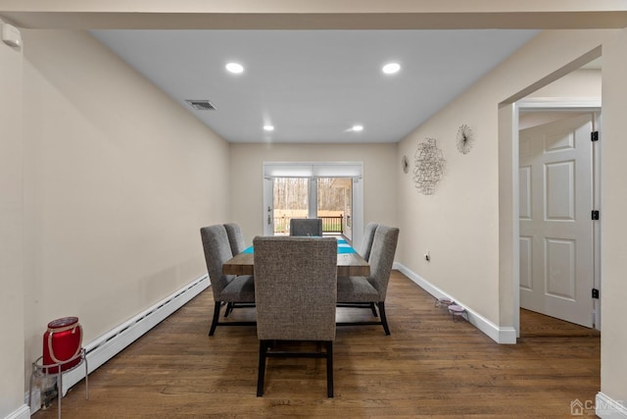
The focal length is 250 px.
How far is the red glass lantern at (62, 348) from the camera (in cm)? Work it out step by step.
Opposite edges: (62, 317), (62, 371)
True size ≈ 29.9 cm
Size in pixels = 371 − 317 = 54 px
Depth = focal length × true size ÷ size in pixels = 250 × 29.9 ÷ 54 = 138.4 cm
